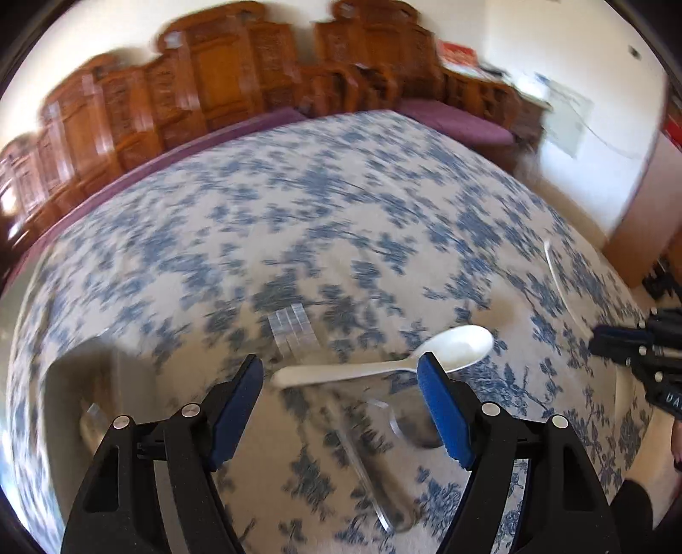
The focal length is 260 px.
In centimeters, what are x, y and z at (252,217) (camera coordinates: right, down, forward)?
(-10.4, -8.6, 29.0)

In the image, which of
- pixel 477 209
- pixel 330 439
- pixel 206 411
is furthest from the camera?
pixel 477 209

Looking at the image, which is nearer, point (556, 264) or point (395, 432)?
point (395, 432)

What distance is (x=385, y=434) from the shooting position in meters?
0.15

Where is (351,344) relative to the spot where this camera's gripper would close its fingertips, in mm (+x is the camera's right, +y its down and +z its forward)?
(9, 6, 61)

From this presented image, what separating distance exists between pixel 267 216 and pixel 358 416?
235 millimetres

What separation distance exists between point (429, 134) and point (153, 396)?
0.61 meters

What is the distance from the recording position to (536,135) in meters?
1.03

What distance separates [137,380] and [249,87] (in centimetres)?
117.4

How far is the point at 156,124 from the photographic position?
0.74 metres

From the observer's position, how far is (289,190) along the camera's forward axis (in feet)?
1.05

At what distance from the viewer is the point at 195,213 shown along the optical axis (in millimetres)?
307

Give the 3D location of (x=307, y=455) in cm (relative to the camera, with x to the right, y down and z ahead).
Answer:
(-2.1, 10.6, 14.4)

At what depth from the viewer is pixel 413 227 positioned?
269 mm

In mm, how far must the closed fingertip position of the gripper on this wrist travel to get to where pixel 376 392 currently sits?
57

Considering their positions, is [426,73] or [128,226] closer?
[128,226]

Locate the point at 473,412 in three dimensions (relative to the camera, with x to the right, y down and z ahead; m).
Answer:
(0.043, 0.039, 0.070)

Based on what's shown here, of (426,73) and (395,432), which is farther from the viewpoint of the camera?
(426,73)

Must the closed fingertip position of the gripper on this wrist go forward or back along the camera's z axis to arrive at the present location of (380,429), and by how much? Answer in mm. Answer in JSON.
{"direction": "forward", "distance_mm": 22}

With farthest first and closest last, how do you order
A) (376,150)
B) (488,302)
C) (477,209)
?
1. (376,150)
2. (477,209)
3. (488,302)

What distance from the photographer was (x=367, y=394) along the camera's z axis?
168 millimetres

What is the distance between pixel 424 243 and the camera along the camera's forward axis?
0.25 metres

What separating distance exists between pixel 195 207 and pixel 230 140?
0.65m

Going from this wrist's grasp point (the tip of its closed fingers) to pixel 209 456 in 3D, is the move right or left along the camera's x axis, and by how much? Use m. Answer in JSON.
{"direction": "left", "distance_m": 0.036}

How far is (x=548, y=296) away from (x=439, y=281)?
0.13 m

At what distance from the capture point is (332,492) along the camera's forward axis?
128 mm

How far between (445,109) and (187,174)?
113.4 centimetres
